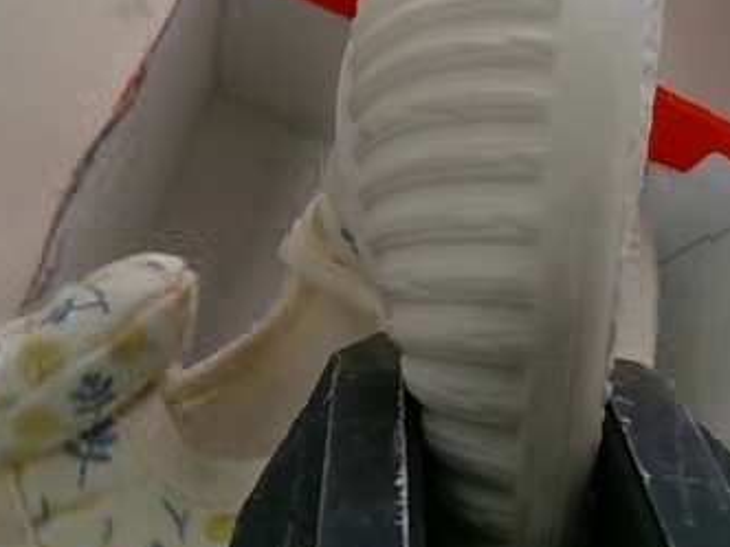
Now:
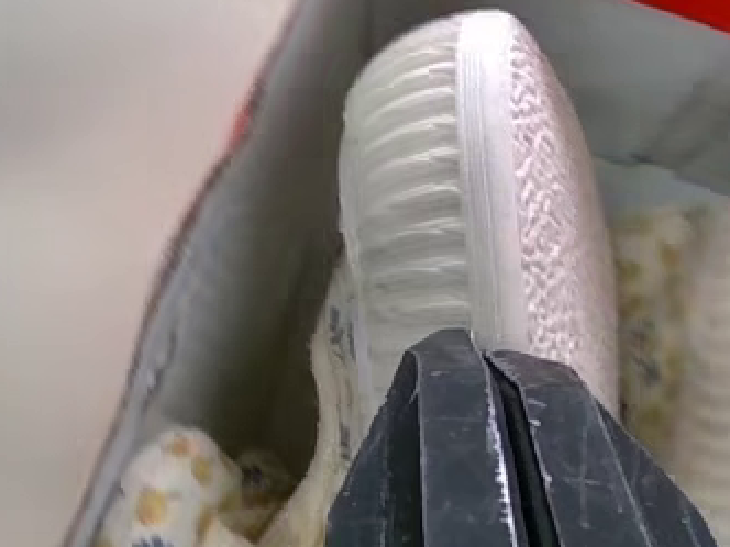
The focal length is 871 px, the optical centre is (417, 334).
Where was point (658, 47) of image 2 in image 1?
hidden
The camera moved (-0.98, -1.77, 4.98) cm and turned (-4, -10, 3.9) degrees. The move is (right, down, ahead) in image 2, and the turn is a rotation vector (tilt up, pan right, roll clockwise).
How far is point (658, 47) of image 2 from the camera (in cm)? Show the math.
Match in image 1: hidden, so can't triangulate
Depth by eye ≈ 14.3 cm
